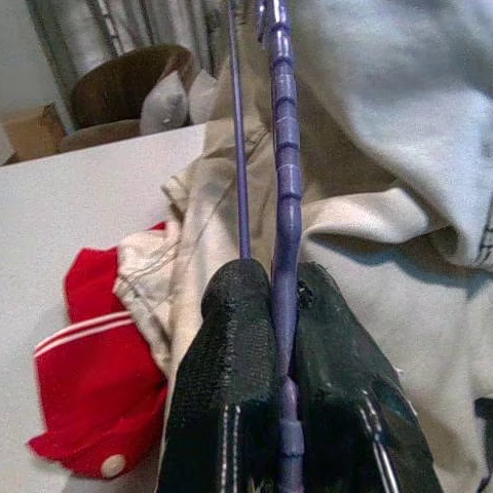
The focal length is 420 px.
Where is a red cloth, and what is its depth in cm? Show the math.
Position in the image: (101, 380)
Edge pixels: (35, 358), (155, 366)
Span in pixels = √((155 − 35)² + (366 − 358)²) = 120 px
True span ≈ 6.8 cm
Distance from the camera = focal length × true span / span in pixels = 420 × 6.8 / 120 = 23.8 cm
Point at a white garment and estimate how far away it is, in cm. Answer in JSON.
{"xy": [413, 89], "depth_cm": 13.1}
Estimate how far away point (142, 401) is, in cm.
22.8
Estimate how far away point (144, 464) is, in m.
0.221
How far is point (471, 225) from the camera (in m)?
0.136
